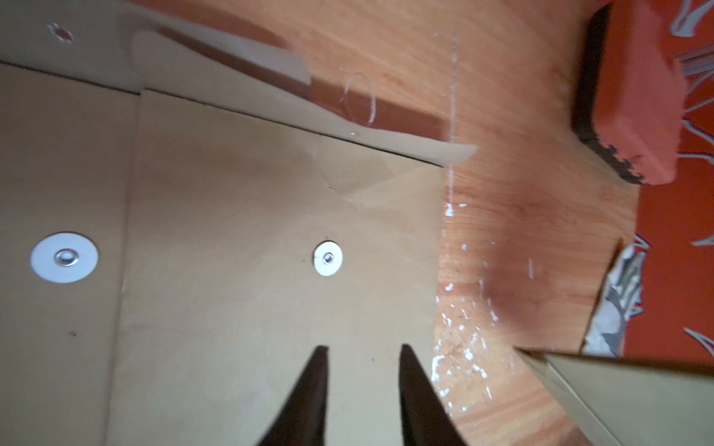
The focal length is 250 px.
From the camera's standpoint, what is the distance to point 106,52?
0.446ft

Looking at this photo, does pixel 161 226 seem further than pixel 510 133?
No

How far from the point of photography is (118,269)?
0.458 ft

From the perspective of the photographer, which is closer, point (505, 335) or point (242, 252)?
point (242, 252)

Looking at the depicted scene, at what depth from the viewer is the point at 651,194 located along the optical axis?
1.871 ft

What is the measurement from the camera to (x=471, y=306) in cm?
28.3

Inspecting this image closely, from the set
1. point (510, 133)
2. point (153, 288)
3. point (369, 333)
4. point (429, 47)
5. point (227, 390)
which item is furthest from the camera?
point (510, 133)

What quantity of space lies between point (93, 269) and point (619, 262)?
70.0 cm

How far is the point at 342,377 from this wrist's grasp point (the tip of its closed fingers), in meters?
0.139

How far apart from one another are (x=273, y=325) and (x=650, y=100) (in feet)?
1.894

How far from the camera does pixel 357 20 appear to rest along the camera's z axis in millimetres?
206

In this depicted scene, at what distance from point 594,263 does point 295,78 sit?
0.536 m

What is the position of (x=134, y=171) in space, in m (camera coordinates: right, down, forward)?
(-0.129, -0.024, 0.142)

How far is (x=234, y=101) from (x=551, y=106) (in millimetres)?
400

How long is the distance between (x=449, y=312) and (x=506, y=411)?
0.572 ft

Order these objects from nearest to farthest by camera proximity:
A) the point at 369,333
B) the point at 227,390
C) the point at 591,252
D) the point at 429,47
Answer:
1. the point at 227,390
2. the point at 369,333
3. the point at 429,47
4. the point at 591,252

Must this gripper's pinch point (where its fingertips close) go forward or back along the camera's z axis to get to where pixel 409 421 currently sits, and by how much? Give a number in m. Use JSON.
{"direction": "back", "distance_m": 0.019}

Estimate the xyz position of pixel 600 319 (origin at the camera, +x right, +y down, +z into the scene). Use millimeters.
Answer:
(408, 166, 427)

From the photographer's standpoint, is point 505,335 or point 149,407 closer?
point 149,407

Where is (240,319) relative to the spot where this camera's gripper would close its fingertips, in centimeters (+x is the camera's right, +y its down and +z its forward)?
(-8.2, 1.6, 7.4)

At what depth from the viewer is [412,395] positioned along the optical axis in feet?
0.238

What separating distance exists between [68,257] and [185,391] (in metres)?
0.096

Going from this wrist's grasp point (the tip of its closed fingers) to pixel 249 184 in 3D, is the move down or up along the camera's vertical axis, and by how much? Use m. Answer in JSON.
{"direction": "up", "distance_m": 0.070}

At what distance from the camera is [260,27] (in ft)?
0.565

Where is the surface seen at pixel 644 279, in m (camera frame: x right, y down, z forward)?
(0.641, 0.136, 0.565)

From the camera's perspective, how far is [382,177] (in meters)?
0.218

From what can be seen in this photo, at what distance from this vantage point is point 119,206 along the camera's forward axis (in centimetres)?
13.9
